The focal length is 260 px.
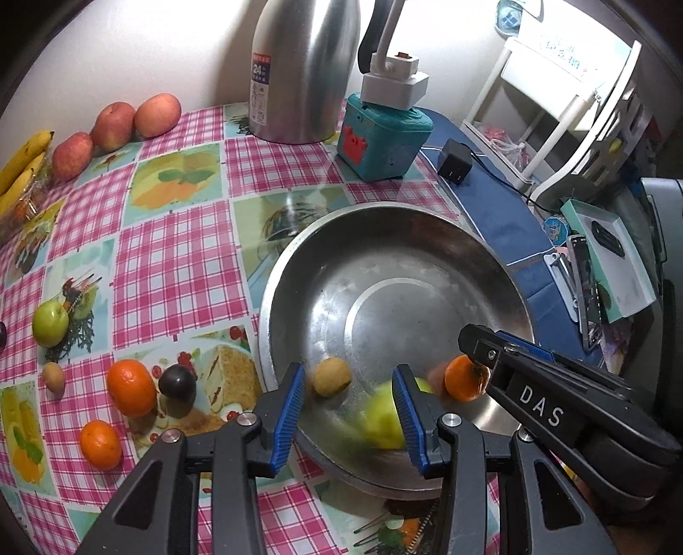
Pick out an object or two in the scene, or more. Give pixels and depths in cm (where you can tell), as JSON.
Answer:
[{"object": "green apple", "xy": [384, 416]}, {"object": "small tan fruit", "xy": [331, 377], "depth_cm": 15.9}, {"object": "bananas", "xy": [21, 167]}, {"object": "steel bowl", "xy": [299, 273], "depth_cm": 18.2}, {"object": "counter", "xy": [179, 265], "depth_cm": 18.4}, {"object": "dark plum", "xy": [177, 382], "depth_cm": 13.4}]

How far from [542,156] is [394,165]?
1.162ft

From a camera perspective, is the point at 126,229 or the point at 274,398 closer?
the point at 274,398

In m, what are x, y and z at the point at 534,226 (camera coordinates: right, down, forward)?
(0.310, -0.123, 0.339)

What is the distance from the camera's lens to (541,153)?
13.20 inches

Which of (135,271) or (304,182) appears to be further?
(304,182)

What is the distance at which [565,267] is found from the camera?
291mm

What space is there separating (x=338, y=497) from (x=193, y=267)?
204 millimetres

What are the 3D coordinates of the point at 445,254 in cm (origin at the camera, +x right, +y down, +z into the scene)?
(9.5, -4.5, 23.7)

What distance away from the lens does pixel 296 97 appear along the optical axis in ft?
0.744

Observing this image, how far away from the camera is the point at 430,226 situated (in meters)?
0.227

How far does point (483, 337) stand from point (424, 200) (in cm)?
20.2

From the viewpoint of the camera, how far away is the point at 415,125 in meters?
0.210

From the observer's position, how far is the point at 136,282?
168 millimetres

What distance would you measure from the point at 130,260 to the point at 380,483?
261 mm

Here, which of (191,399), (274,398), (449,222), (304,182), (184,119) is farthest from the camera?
(184,119)

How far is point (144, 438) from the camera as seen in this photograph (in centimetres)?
12.5

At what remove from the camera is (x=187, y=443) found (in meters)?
0.062
